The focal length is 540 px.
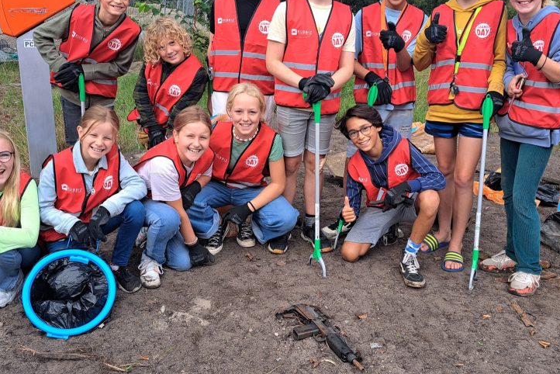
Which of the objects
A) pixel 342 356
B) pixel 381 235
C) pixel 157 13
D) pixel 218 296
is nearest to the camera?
pixel 342 356

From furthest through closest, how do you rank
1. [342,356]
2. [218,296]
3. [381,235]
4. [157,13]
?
[157,13], [381,235], [218,296], [342,356]

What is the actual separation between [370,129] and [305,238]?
43.3 inches

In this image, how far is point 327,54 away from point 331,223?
1.46m

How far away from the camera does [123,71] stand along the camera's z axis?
14.3 ft

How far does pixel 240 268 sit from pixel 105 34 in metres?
2.06

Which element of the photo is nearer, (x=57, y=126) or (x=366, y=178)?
(x=366, y=178)

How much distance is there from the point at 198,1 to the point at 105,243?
3.19 metres

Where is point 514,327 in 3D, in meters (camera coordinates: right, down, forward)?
(1.38, 0.82, 3.25)

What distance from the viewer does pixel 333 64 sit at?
3.84 m

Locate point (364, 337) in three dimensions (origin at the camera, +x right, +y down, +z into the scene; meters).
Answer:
(0.47, 0.85, 3.12)

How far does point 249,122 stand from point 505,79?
5.66 ft

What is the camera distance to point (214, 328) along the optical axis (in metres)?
3.17

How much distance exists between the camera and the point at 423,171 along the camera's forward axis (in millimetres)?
3822

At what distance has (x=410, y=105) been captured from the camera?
161 inches

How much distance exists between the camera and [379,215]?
4.08 meters

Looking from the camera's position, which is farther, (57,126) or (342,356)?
(57,126)

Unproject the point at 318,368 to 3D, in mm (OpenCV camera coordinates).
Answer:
(199, 941, 2871)

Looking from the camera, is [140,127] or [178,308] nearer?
[178,308]

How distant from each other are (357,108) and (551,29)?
1.27m

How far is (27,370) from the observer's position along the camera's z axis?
9.13 ft

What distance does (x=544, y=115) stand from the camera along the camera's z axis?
3345 mm

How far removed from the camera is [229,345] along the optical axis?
3028 millimetres
